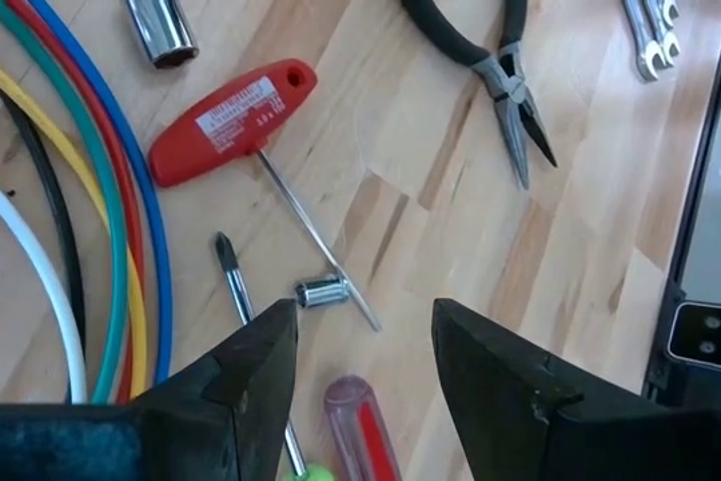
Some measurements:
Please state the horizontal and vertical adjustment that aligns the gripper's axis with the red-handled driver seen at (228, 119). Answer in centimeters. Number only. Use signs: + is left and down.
(4.8, -4.4)
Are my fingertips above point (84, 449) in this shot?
yes
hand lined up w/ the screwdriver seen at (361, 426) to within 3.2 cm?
no
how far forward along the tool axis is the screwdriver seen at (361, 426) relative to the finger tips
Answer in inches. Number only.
1.8
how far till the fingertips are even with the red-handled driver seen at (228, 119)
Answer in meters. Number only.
0.070
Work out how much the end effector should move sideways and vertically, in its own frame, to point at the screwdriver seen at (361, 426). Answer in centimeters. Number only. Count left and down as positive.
(-0.2, 7.6)
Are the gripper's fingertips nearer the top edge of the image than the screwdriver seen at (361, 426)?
yes
